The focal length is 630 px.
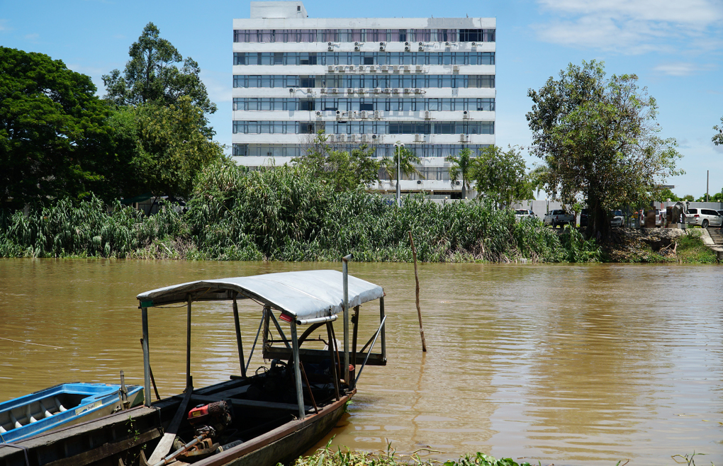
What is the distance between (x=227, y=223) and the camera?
102 feet

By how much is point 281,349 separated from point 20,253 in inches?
1062

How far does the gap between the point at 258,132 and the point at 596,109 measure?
38134 millimetres

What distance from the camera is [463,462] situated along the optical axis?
5.93 m

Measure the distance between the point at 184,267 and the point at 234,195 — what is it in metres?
6.24

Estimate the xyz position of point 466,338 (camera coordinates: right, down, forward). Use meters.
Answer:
(2.02, 2.03, 12.16)

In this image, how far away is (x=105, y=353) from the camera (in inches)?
402

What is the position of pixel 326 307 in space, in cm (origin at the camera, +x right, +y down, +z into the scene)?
(-36, 77, 652)

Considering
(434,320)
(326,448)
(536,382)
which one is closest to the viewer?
(326,448)

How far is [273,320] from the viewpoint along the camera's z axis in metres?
7.62

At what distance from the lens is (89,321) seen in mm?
13141

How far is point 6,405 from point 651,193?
3355 centimetres

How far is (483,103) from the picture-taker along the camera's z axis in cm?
6206

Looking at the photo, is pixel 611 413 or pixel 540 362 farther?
pixel 540 362

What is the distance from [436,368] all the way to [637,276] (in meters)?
18.8

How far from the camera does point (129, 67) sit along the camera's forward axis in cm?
5703

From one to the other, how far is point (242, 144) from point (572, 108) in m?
33.0

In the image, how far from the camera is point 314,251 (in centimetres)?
3084

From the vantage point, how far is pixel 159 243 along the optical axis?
30.8m

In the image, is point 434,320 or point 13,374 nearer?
point 13,374

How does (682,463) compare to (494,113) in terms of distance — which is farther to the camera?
(494,113)

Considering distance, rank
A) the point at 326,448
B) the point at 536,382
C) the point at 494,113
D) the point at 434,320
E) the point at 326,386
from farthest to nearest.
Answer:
the point at 494,113, the point at 434,320, the point at 536,382, the point at 326,386, the point at 326,448

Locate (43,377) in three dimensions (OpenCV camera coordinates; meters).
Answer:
(-4.37, 1.98, 8.72)
